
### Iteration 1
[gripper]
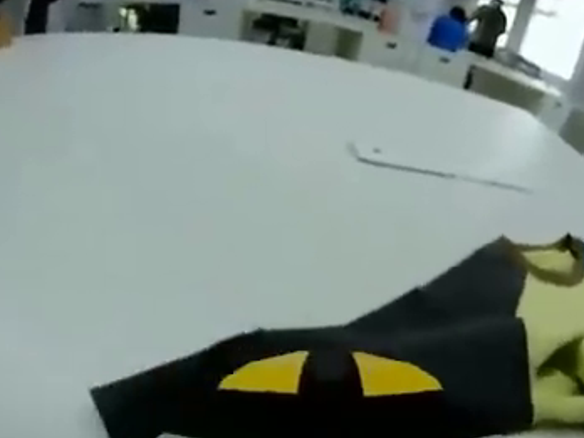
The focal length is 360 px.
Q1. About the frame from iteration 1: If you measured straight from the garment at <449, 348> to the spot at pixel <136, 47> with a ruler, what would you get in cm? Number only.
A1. 86


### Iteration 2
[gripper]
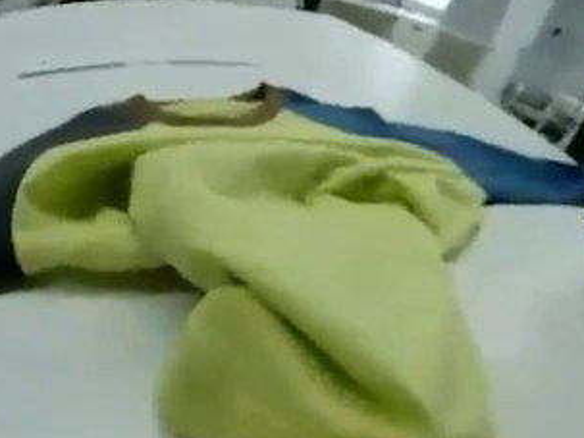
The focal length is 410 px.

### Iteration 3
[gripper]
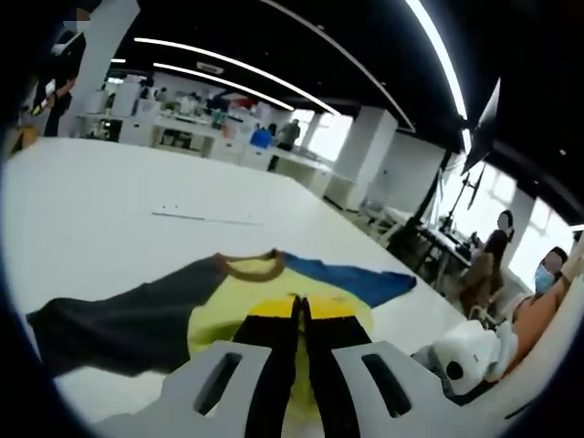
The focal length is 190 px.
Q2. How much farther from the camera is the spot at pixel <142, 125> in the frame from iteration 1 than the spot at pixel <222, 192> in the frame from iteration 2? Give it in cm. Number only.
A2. 23


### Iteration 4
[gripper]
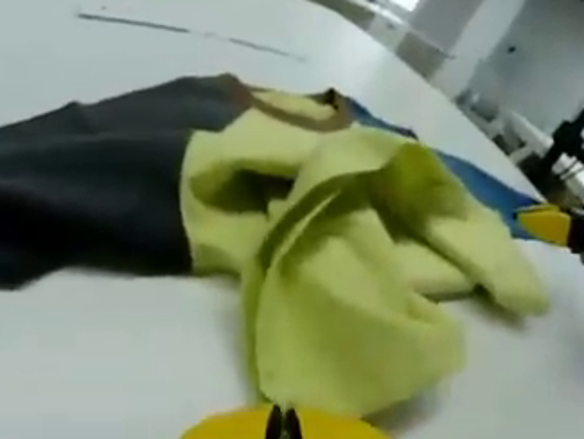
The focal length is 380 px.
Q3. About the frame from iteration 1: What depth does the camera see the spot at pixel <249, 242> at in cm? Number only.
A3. 27

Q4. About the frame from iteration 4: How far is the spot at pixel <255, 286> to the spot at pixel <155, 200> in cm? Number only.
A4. 6

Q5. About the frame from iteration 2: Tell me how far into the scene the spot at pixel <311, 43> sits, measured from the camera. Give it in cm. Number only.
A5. 67

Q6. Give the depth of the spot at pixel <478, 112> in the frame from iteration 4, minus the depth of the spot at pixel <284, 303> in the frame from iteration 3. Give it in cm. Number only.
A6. 298

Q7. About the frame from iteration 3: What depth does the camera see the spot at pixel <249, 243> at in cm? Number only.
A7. 39

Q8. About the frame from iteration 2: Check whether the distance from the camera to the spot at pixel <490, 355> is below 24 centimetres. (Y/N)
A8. Y

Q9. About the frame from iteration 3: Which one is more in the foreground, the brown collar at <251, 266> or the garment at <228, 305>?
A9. garment

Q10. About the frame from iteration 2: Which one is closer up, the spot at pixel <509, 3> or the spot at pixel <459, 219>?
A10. spot at pixel <459, 219>

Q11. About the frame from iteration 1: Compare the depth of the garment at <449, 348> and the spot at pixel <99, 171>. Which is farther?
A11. spot at pixel <99, 171>

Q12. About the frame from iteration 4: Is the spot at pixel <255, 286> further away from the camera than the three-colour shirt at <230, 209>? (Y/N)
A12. N

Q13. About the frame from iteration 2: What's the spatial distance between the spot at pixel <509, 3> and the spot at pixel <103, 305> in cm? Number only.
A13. 432

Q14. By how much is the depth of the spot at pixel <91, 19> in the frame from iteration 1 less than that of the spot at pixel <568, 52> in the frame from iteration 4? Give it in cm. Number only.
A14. 122

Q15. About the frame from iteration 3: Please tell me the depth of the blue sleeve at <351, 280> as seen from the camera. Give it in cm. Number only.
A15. 40

